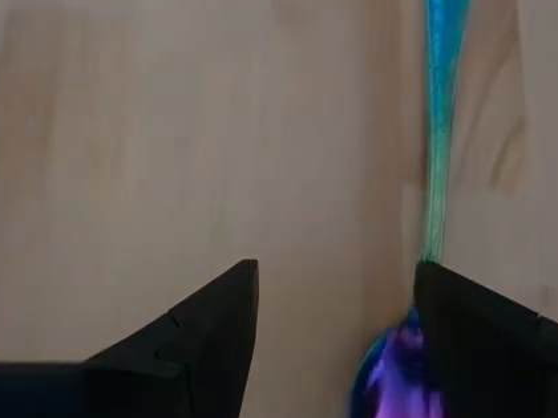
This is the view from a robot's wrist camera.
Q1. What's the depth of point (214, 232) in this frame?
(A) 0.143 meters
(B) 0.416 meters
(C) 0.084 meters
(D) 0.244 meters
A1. A

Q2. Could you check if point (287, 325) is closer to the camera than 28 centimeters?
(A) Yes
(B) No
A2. A

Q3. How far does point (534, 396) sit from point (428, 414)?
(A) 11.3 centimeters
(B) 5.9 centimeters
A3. B

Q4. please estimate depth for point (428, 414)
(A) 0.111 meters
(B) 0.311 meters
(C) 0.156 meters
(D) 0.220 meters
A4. A

